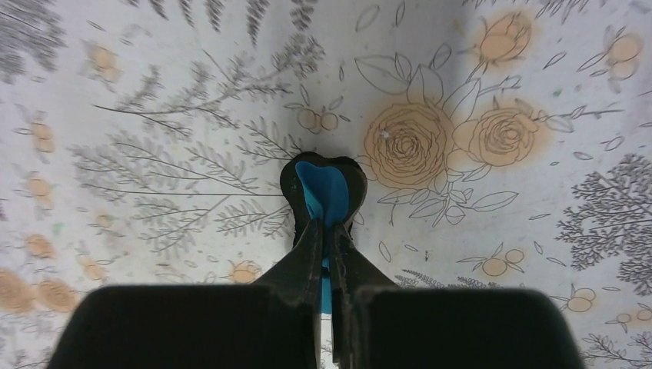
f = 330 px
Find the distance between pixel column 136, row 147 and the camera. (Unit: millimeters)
roughly 176 mm
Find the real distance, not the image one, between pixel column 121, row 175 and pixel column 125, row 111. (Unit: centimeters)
roughly 3.7 cm
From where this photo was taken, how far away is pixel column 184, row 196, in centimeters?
roughly 18.2 cm
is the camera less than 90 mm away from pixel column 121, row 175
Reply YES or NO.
NO
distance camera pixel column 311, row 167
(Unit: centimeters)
roughly 15.0 cm
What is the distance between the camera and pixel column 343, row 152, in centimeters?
roughly 15.9 cm
